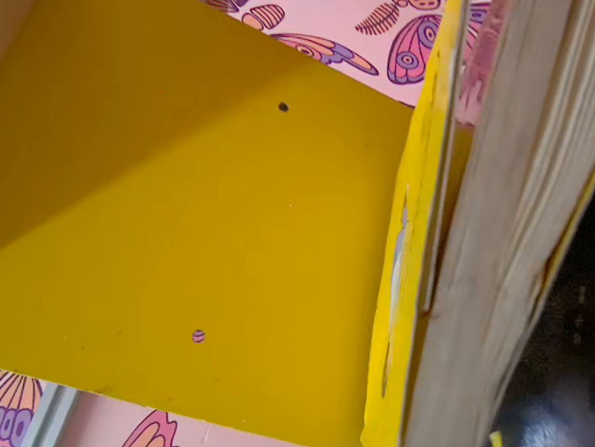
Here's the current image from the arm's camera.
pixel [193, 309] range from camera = 0.280 metres.
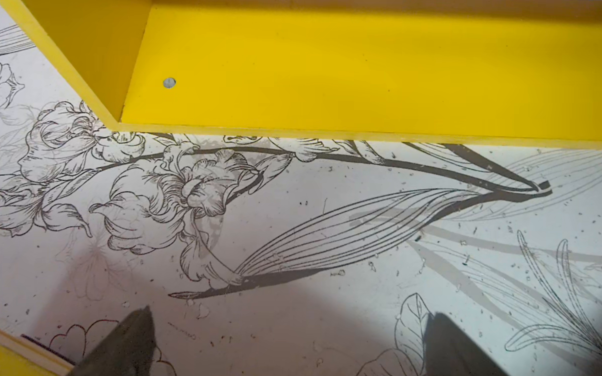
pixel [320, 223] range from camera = 0.239 metres.
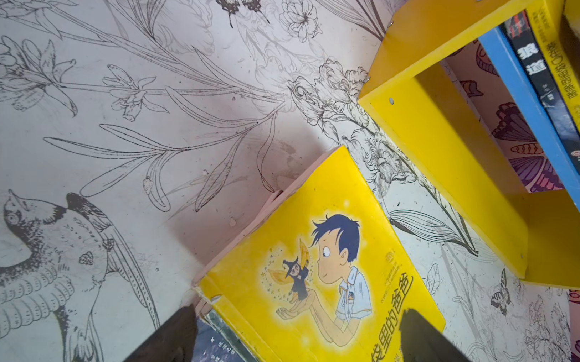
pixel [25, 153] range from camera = 0.151 metres.
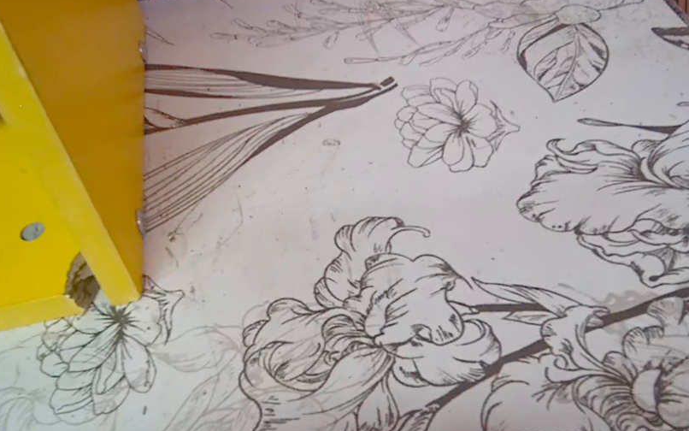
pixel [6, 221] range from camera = 0.239 metres.
